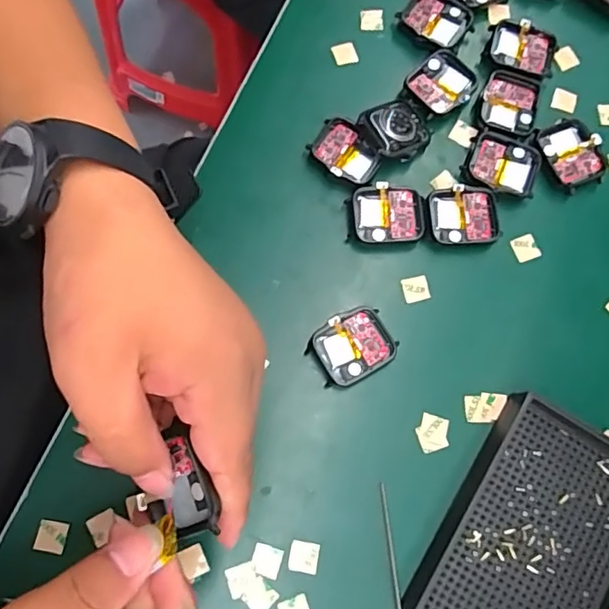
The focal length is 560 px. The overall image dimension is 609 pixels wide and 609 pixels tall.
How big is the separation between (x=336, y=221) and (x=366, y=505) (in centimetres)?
17.1

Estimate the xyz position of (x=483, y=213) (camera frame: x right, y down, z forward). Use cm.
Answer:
(11.1, -5.6, 35.3)

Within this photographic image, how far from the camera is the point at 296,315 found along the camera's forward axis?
337 millimetres

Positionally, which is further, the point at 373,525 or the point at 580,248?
the point at 580,248

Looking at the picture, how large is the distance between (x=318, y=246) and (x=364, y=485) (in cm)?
14.6

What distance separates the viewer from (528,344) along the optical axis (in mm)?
345

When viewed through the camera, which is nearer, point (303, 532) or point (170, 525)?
point (170, 525)

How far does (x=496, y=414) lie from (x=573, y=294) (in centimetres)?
9.3

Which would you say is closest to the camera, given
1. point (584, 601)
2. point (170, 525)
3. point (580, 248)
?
point (170, 525)

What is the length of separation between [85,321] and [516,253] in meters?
0.270

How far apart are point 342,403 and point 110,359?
16.1 cm

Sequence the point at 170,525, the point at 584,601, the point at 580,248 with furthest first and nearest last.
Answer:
the point at 580,248 → the point at 584,601 → the point at 170,525

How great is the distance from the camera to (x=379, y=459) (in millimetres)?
317

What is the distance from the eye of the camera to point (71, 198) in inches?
8.38

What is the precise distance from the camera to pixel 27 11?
27.6 cm

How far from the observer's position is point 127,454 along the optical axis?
0.205 metres

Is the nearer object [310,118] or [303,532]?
[303,532]

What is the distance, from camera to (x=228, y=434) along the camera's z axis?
0.686 feet

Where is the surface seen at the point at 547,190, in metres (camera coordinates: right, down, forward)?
(0.156, -0.073, 0.369)

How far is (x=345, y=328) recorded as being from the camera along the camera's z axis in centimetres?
32.8

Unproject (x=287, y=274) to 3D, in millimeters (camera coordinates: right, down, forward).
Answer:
(-11, -17, 343)

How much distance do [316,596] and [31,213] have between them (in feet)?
0.778

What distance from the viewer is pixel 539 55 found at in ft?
1.282
